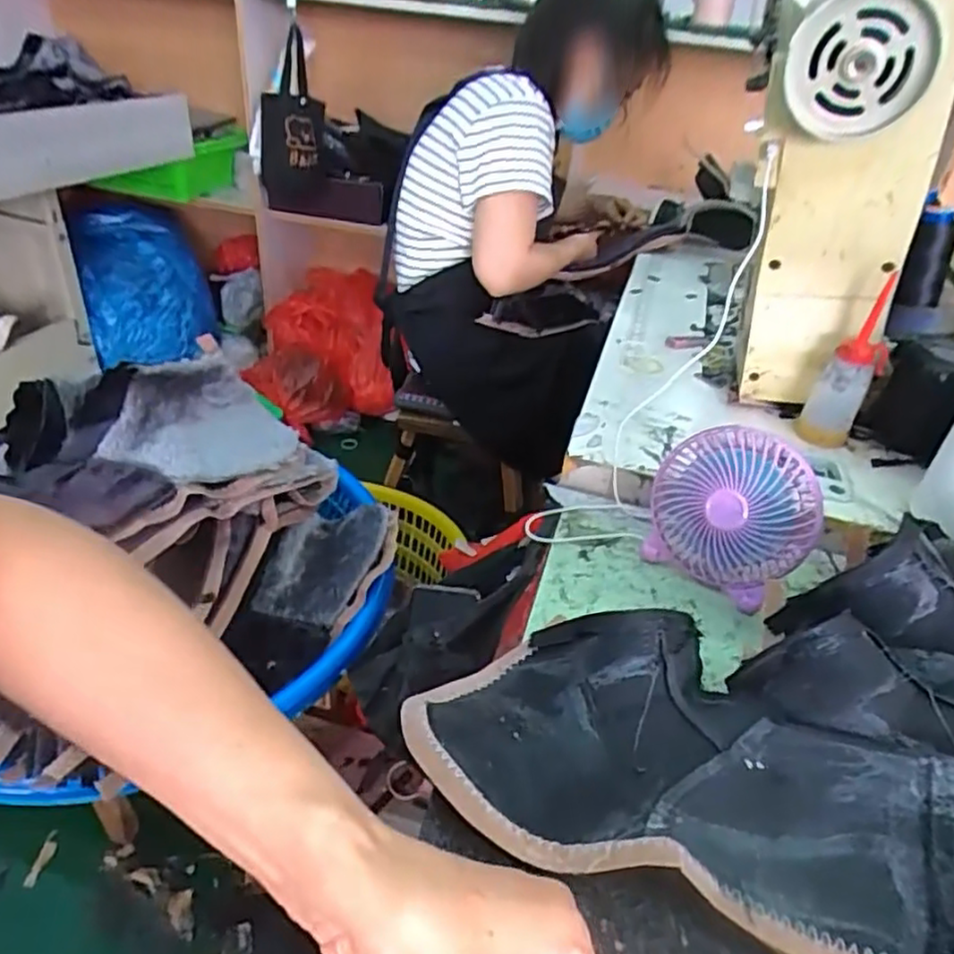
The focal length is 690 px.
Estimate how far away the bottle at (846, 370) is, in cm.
74.0
